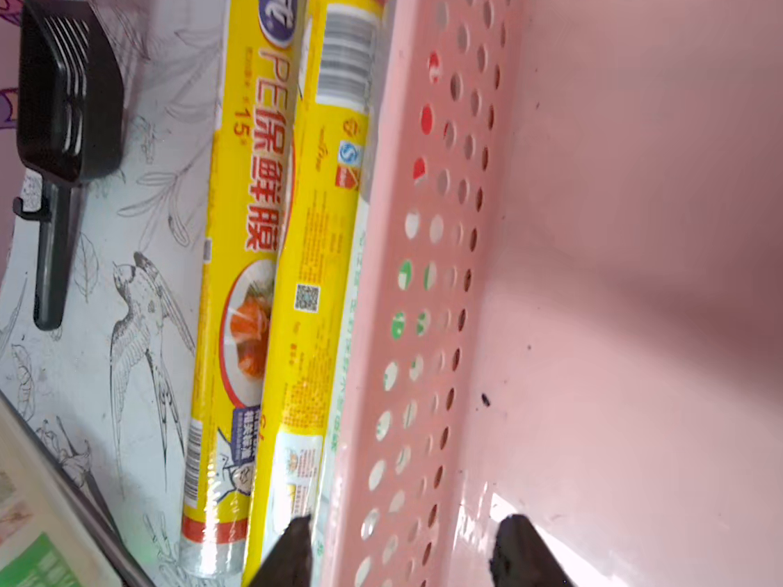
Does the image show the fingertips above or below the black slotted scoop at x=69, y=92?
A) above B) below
B

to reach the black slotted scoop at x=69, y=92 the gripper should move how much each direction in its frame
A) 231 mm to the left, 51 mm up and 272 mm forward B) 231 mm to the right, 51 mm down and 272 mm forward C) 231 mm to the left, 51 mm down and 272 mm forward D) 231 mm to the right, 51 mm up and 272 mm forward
A

